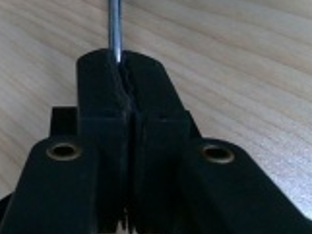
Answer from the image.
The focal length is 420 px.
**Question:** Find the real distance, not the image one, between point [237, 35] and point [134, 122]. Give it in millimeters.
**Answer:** 65

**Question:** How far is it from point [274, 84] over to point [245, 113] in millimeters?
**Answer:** 13

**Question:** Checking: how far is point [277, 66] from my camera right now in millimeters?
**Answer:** 129

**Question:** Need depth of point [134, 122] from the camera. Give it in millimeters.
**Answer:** 79

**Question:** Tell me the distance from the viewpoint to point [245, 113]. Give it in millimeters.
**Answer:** 120

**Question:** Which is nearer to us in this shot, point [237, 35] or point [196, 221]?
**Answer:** point [196, 221]

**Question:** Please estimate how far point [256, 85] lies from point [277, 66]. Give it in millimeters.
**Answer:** 10

